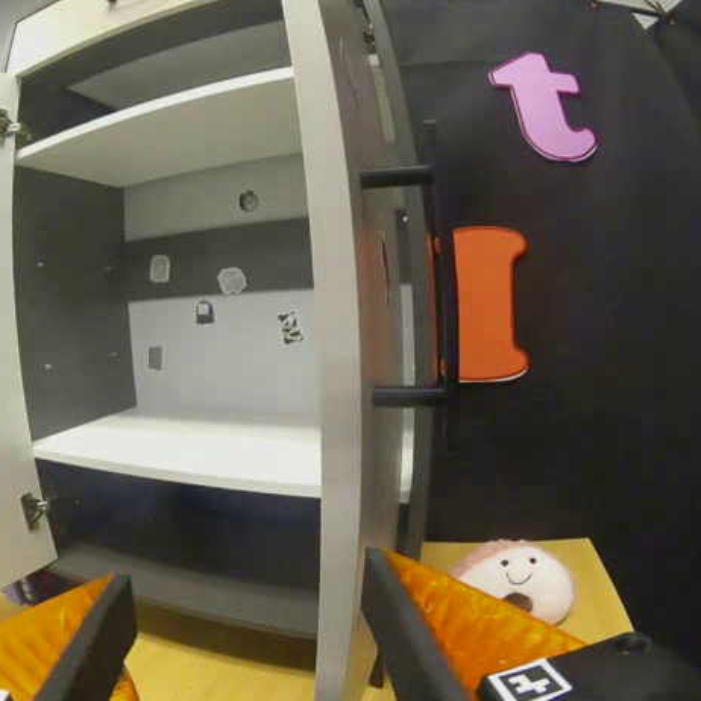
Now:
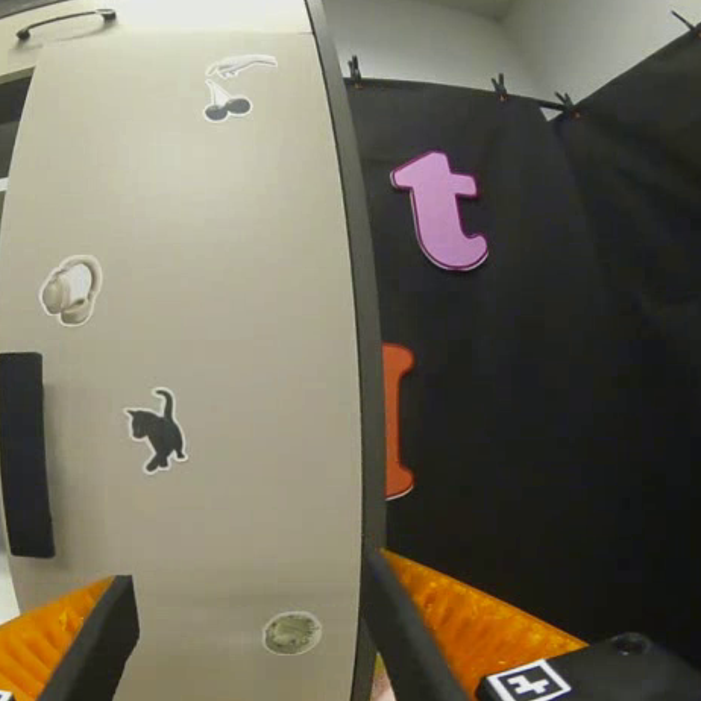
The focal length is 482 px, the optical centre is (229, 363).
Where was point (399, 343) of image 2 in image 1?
[510, 228]
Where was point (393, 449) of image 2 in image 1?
[500, 336]
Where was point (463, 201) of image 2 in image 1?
[566, 97]
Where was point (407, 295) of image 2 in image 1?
[513, 185]
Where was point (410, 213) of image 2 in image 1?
[512, 108]
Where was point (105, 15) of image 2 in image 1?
out of view
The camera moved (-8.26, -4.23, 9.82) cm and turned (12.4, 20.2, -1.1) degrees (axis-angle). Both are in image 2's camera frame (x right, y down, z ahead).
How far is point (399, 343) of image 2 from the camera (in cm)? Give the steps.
In image 1: (510, 228)
Lens distortion: too large to triangulate
Depth by eye ≈ 85.5 cm
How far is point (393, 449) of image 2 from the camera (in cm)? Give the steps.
In image 1: (500, 336)
Lens distortion: too large to triangulate
Depth by eye ≈ 84.3 cm
